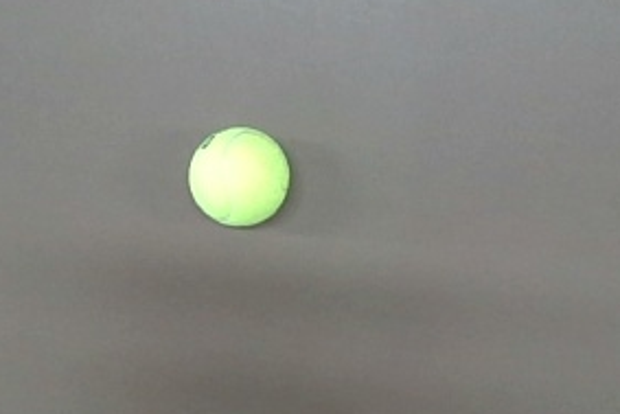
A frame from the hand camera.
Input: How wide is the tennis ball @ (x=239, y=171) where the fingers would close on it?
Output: Around 6.4 cm, I'd say.
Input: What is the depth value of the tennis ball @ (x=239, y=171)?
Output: Maybe 54.2 cm.
